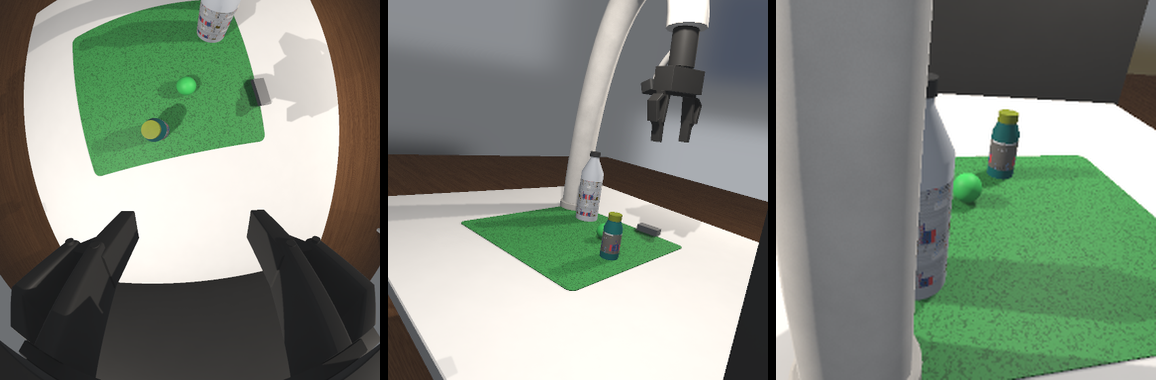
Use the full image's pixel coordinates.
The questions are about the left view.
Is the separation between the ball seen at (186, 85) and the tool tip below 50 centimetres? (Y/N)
Y

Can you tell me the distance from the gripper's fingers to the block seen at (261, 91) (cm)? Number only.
33.5

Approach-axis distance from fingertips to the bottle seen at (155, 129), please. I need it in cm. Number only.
16.7

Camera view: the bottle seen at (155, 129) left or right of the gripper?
left

